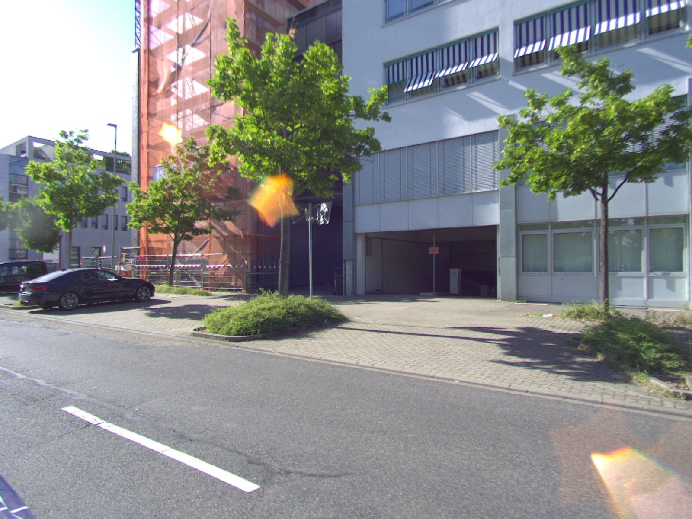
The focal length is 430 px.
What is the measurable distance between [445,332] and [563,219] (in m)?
8.07

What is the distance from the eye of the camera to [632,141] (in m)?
11.1

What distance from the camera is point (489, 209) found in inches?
649

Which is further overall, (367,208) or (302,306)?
(367,208)

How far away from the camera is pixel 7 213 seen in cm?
2419

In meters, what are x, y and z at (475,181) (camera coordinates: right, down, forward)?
(4.91, -2.89, 16.74)

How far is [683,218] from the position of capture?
13736 mm

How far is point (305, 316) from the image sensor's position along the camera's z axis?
10.3 meters

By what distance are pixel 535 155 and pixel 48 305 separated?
1538cm

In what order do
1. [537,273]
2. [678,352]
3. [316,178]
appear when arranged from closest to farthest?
[678,352]
[316,178]
[537,273]

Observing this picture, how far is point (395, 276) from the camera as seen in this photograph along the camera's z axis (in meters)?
23.5

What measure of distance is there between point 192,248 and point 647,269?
22575 mm

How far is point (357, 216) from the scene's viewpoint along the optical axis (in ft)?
64.2

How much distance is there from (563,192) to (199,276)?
18.6 m

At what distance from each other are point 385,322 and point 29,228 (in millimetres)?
29324

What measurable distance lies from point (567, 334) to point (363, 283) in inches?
450

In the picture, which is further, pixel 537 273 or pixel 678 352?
pixel 537 273

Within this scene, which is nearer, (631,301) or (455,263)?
(631,301)

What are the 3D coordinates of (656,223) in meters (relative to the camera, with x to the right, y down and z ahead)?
(9.79, -1.11, 14.11)

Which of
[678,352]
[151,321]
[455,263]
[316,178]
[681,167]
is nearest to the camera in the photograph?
[678,352]

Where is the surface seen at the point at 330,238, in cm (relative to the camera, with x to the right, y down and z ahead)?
(-109, -137, 2988)

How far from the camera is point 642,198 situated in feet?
45.6

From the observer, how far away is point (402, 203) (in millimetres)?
18500
